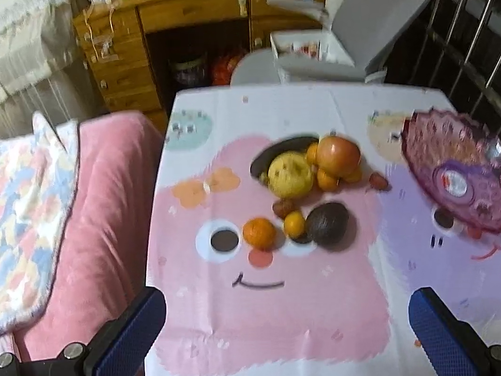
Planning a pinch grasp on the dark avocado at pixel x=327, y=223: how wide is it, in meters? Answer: roughly 0.058 m
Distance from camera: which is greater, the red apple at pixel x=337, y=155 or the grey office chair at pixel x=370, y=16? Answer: the grey office chair
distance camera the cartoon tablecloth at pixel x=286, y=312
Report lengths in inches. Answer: roughly 14.2 in
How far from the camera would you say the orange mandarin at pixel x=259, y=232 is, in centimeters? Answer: roughly 38.4 cm
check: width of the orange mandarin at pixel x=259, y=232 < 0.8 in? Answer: no
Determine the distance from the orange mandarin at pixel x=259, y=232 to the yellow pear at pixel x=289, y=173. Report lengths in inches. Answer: roughly 3.6 in
